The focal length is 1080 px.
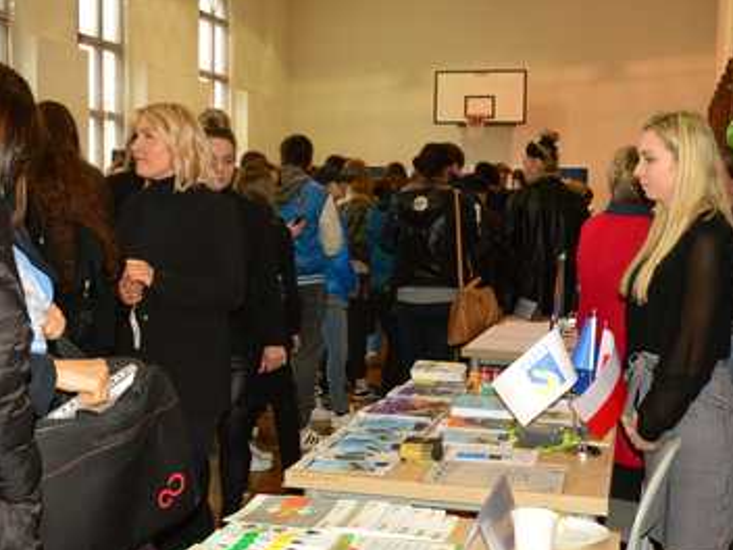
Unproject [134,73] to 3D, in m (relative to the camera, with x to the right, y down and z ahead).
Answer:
(-2.47, -2.14, 11.39)

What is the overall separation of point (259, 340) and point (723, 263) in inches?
74.9

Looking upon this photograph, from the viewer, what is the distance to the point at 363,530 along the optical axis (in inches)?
79.3

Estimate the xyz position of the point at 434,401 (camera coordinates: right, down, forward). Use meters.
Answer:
(0.20, 0.38, 3.29)

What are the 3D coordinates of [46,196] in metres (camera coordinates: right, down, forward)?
(-0.86, -0.21, 2.86)

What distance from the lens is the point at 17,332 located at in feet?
4.64

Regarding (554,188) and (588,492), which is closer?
(588,492)

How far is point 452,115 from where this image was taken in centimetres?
1477

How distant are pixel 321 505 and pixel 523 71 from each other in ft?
42.5

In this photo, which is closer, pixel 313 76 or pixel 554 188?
pixel 554 188

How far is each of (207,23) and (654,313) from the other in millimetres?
11465

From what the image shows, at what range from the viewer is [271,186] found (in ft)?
16.6

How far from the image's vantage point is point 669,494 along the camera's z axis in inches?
105

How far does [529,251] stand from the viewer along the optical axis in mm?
6618

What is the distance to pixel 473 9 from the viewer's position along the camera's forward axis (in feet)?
48.8

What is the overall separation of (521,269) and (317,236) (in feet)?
5.70

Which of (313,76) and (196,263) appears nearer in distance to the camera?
(196,263)

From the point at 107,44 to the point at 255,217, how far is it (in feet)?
25.4

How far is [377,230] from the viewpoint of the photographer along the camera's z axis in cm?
655

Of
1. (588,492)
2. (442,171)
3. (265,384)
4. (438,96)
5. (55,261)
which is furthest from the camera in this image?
(438,96)

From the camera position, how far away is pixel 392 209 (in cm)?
616

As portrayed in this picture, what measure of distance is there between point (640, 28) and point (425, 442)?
12.5m

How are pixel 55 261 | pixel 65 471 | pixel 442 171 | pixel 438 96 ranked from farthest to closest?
pixel 438 96, pixel 442 171, pixel 55 261, pixel 65 471
